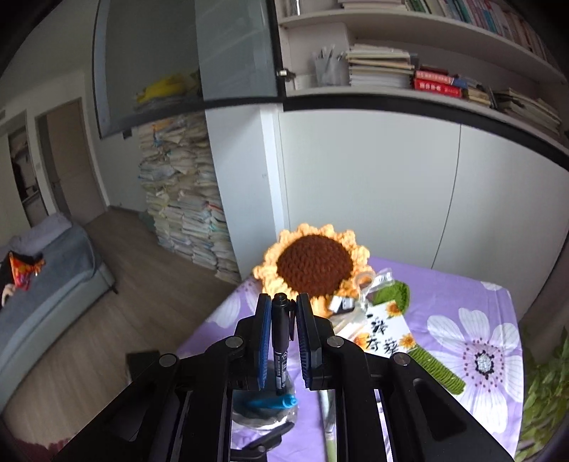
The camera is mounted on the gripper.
Prompt: What is the true 3D distance from the blue pen at (272, 402) to the printed card at (382, 332)?
Response: 19.6 cm

Prompt: What is the true 3D distance from the surface at (148, 122) to the surface at (148, 246)?
Response: 163.1 cm

Prompt: What is the true 3D distance from the surface at (170, 79) to the surface at (115, 204)?
Response: 336.4 cm

Prompt: What is the true 3D distance from the surface at (376, 162) to the surface at (340, 134)?
Response: 12.4 cm

Prompt: Of the blue pen at (272, 402) and the printed card at (382, 332), which is a longer way from the camera?
Response: the printed card

Prompt: How much distance separates the camera from the surface at (148, 122)?
Response: 28.5 cm

